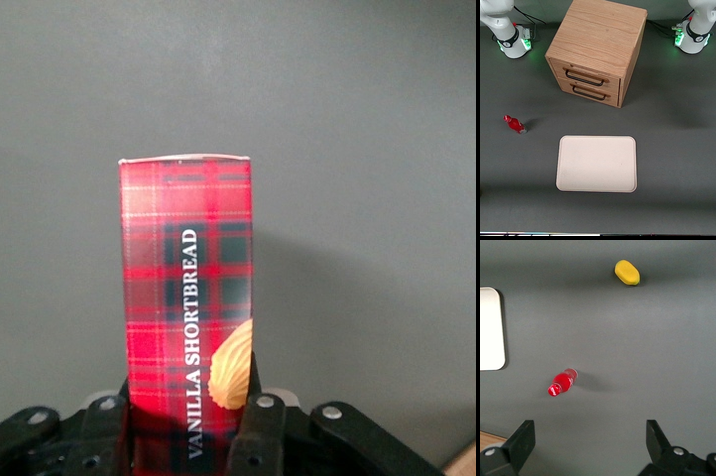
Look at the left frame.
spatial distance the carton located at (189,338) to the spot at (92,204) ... 41.7 cm
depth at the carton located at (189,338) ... 12.0 cm
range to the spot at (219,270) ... 11.9 cm
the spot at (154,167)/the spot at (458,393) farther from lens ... the spot at (458,393)
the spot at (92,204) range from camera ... 49.1 cm
